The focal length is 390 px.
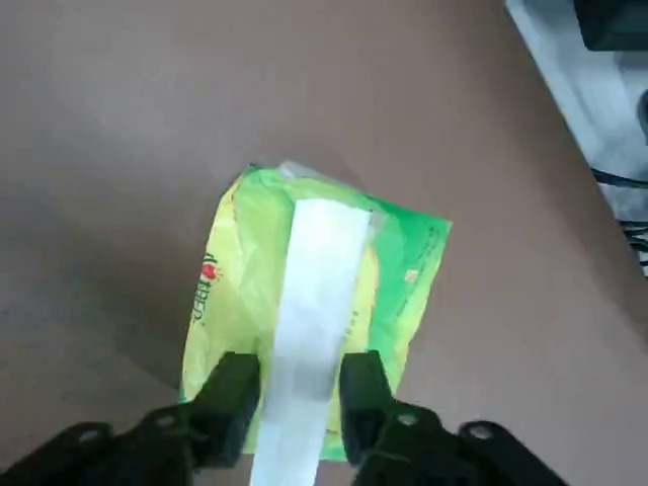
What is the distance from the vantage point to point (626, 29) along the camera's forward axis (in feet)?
0.814

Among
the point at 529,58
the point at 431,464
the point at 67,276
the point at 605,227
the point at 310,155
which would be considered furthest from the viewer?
the point at 605,227

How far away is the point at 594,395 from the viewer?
336 millimetres

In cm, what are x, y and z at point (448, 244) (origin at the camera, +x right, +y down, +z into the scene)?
(8.1, -0.2, 26.3)

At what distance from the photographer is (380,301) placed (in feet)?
0.615

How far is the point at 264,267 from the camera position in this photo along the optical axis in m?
0.168

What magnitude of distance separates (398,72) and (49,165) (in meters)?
0.193

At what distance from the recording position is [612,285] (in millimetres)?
327

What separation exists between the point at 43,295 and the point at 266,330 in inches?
4.36

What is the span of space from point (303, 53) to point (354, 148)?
0.059 m

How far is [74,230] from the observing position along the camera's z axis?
186 mm

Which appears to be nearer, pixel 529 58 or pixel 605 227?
pixel 529 58

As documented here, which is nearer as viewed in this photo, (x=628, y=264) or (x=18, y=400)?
(x=18, y=400)

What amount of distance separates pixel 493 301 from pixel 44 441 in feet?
0.924

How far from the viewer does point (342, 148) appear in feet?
0.751

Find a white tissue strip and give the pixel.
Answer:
[308,335]

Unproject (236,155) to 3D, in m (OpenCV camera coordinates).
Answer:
(-0.048, -0.049, 0.208)

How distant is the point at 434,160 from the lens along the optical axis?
0.252 meters
